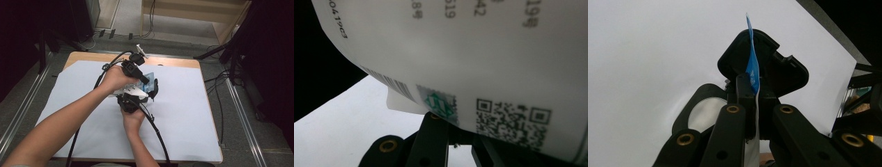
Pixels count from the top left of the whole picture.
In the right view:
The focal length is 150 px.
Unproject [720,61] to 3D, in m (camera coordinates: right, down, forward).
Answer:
(-0.015, -0.023, 0.154)

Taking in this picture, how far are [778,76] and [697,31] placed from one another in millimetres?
187

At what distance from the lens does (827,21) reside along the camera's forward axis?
138.0cm

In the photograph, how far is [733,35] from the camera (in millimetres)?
288

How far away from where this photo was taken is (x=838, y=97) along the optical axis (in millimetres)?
360

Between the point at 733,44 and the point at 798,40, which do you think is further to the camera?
the point at 798,40

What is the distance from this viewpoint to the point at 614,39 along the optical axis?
218 mm

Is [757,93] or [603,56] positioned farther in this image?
[603,56]

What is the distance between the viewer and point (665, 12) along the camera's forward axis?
250 mm

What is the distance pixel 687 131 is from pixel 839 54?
44.7cm

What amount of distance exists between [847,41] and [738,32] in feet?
5.17

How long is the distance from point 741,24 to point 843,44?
59.60 inches

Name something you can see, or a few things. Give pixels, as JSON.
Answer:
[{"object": "packet", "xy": [753, 66]}]

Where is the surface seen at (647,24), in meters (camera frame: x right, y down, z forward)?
(-0.138, -0.093, 0.237)

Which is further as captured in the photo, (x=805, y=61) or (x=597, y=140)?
(x=805, y=61)

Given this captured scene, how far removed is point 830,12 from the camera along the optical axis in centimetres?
133.4

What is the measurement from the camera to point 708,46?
267 millimetres

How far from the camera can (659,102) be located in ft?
0.73
